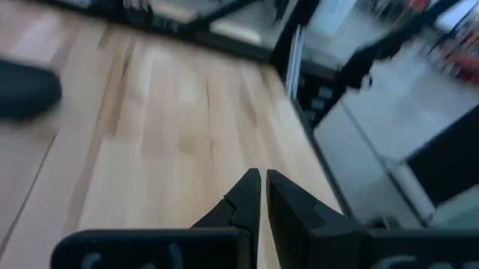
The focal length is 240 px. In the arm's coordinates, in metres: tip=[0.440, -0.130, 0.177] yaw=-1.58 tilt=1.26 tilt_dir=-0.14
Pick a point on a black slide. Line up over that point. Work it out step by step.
Black slide: pixel (31, 87)
Going straight down, the gripper lands: below the image
Gap right in the image ~ -0.208 m
Gap up in the image ~ 0.165 m
Image right, in the arm's axes = (cos(yaw), sin(yaw)) = (cos(-1.58), sin(-1.58)) = (-0.009, -1.000)
Image up, in the arm's axes = (-sin(yaw), cos(yaw)) = (1.000, -0.009)
Move = gap right * image right + gap up * image up = -0.208 * (-0.009, -1.000) + 0.165 * (1.000, -0.009) = (0.167, 0.207) m
New position = tip + move = (0.440, -0.130) + (0.167, 0.207) = (0.607, 0.077) m
Distance to move = sqrt(0.167**2 + 0.207**2) = 0.266 m
Already lined up (within 0.02 m)? 0.266 >= 0.02, so no
